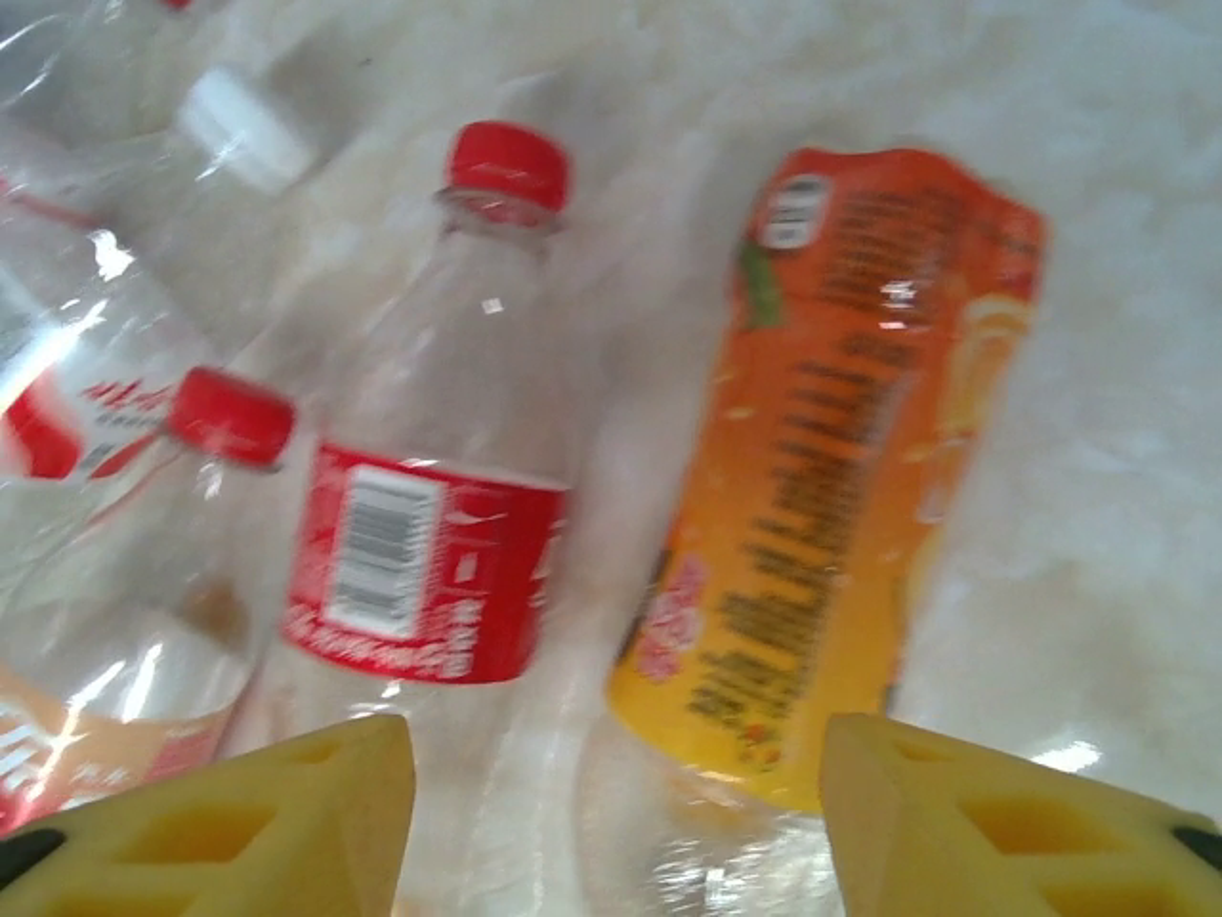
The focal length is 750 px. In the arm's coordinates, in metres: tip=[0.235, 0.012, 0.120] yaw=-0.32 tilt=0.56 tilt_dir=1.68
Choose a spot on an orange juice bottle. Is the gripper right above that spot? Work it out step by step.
Orange juice bottle: at (842, 516)
Going straight down, the gripper lands at: (685, 662)
Gap right in the picture ~ 0.030 m
Gap up in the picture ~ 0.028 m
Picture right, in the arm's axes = (cos(yaw), sin(yaw)) = (cos(-0.32), sin(-0.32)) = (0.949, -0.315)
Picture up, in the arm's axes = (-sin(yaw), cos(yaw)) = (0.315, 0.949)
Move = gap right * picture right + gap up * picture up = 0.030 * (0.949, -0.315) + 0.028 * (0.315, 0.949) = (0.037, 0.017) m
New position = tip + move = (0.235, 0.012) + (0.037, 0.017) = (0.272, 0.029) m
Distance to move = sqrt(0.037**2 + 0.017**2) = 0.041 m
Lined up (within 0.02 m)? 0.041 >= 0.02, so no
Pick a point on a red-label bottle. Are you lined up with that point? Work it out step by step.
Red-label bottle: at (449, 497)
Going straight down, the gripper lands at: (685, 662)
Gap right in the picture ~ -0.049 m
Gap up in the picture ~ 0.032 m
Picture right, in the arm's axes = (cos(yaw), sin(yaw)) = (cos(-0.32), sin(-0.32)) = (0.949, -0.315)
Picture up, in the arm's axes = (-sin(yaw), cos(yaw)) = (0.315, 0.949)
Move = gap right * picture right + gap up * picture up = -0.049 * (0.949, -0.315) + 0.032 * (0.315, 0.949) = (-0.036, 0.046) m
New position = tip + move = (0.235, 0.012) + (-0.036, 0.046) = (0.199, 0.058) m
Distance to move = sqrt((-0.036)**2 + 0.046**2) = 0.058 m
Lined up (within 0.02 m)? 0.058 >= 0.02, so no
